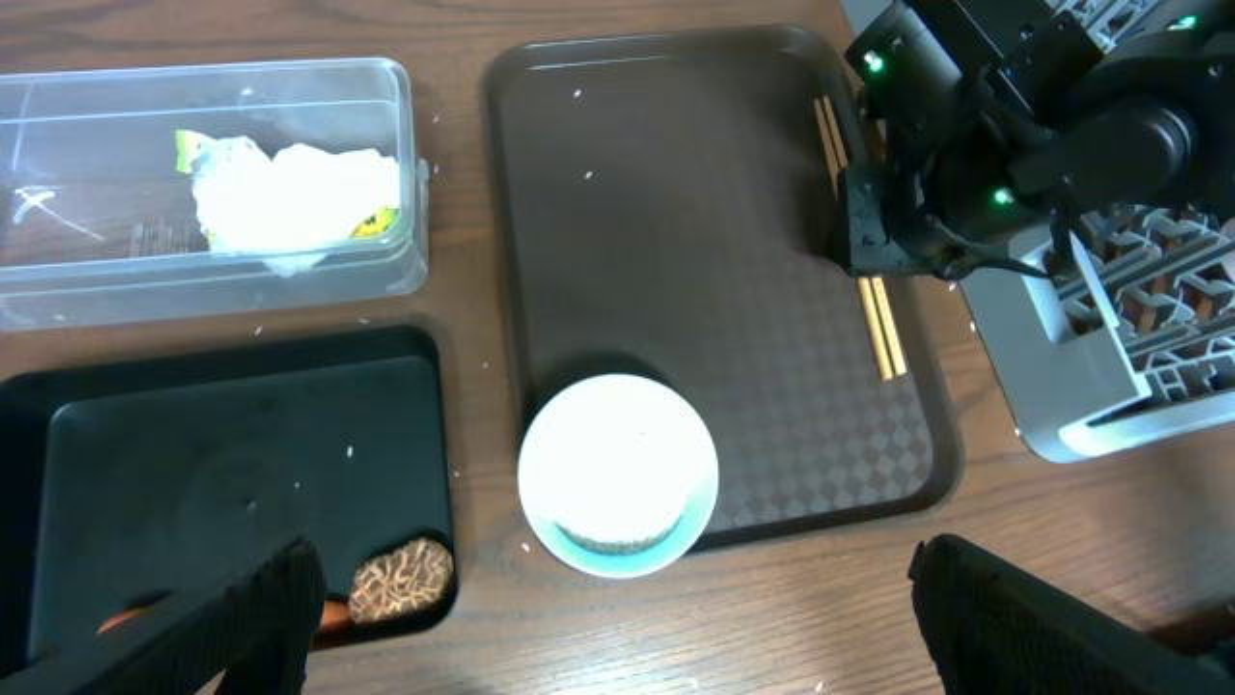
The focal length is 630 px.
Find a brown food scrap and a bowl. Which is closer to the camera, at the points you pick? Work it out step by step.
Brown food scrap: at (402, 578), depth ≈ 37.4 cm
Bowl: at (618, 470), depth ≈ 41.2 cm
Depths: 37.4 < 41.2
Closer to the camera: brown food scrap
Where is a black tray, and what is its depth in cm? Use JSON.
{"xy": [213, 464], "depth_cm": 40.5}
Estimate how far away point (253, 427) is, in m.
0.414
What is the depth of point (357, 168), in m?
0.454
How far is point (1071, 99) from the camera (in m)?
0.253
